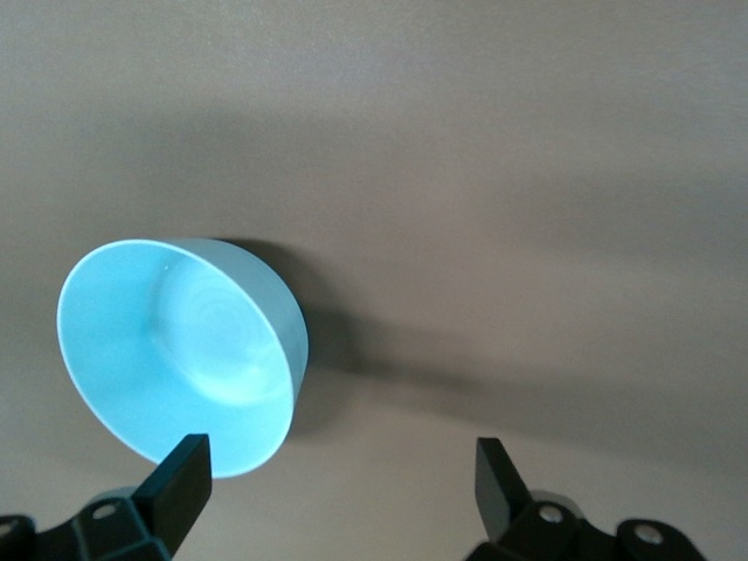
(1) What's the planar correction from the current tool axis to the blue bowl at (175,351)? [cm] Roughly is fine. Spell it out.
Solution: Left ten centimetres, up one centimetre
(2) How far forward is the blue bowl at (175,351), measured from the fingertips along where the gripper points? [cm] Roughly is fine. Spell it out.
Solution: Nine centimetres
